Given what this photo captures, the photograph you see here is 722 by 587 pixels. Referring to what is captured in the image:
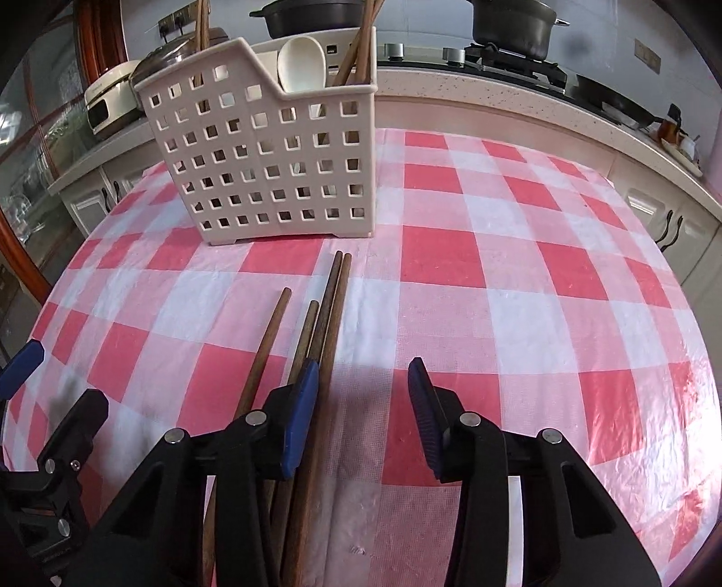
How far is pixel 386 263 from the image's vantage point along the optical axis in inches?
7.20

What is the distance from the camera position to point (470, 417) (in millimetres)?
70

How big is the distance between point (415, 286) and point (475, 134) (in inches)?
12.70

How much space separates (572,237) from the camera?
19.9 centimetres

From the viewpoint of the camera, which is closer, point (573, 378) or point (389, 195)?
point (573, 378)

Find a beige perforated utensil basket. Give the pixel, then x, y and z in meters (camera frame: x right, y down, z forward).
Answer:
(271, 167), at (-0.057, -0.081, 0.153)

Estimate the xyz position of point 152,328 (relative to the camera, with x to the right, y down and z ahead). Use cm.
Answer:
(-15.2, 2.1, 15.9)

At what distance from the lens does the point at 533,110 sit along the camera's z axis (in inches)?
10.76

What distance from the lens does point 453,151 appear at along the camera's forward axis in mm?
302

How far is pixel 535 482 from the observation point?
0.159ft

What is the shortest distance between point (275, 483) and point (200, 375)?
0.252 feet

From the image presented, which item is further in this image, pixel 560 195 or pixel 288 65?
pixel 560 195

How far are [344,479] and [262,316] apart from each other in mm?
104

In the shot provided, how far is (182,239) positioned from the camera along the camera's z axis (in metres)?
0.219

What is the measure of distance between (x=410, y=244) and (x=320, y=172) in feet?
0.264

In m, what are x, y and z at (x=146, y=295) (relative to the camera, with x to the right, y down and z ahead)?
(-0.178, -0.002, 0.178)

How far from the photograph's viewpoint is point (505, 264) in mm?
179

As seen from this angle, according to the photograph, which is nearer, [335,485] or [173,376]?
[335,485]
